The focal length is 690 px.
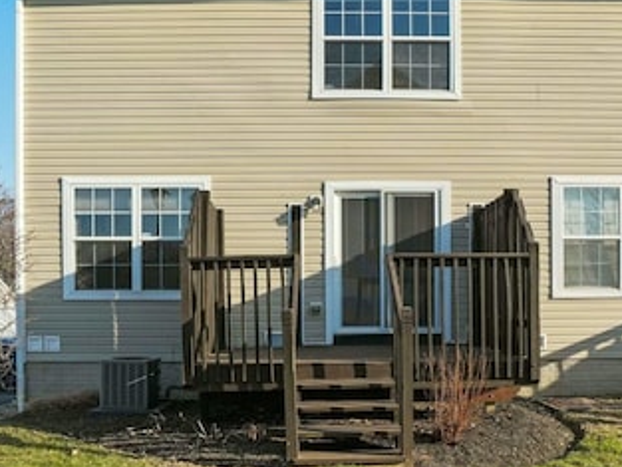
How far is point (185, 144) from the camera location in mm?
9350

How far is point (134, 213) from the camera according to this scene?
9310mm

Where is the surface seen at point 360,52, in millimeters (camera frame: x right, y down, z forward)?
(668, -2385, 9381)

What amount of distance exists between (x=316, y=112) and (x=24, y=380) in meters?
5.21

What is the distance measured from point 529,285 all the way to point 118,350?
5428mm

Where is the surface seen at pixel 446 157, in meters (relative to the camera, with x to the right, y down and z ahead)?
(1.80, -0.99, 9.23)

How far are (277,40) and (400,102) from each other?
1.82 metres

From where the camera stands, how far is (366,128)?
365 inches

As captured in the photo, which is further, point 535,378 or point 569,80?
point 569,80

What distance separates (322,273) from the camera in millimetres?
9048

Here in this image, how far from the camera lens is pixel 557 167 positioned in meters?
9.25

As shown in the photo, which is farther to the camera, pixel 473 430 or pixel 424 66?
pixel 424 66

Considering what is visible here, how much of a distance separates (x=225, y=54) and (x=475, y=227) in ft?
13.2

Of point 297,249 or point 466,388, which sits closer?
point 466,388

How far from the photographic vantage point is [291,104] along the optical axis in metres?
9.34

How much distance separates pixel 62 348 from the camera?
915cm

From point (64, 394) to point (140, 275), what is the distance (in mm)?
1844

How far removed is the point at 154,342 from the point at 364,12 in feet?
16.9

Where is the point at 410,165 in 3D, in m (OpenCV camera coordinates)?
(1.32, -0.88, 9.21)

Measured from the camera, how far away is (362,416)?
6.36 metres

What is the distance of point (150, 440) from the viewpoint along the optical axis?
6788 mm
